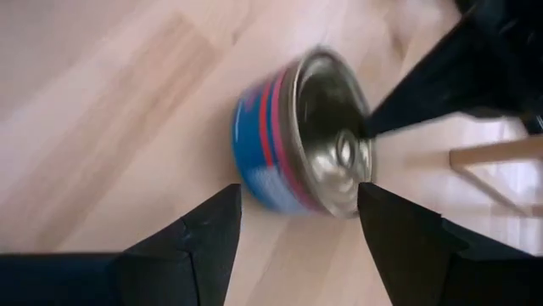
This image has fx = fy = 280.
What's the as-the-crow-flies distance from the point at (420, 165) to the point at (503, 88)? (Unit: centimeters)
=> Around 16 cm.
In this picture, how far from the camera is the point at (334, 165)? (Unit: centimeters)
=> It's about 15 cm away.
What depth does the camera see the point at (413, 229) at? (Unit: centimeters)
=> About 7 cm from the camera.
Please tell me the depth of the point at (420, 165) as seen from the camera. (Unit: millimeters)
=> 282 mm or so.
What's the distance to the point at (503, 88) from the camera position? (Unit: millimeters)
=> The depth is 133 mm.
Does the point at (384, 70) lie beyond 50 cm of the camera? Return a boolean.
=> False
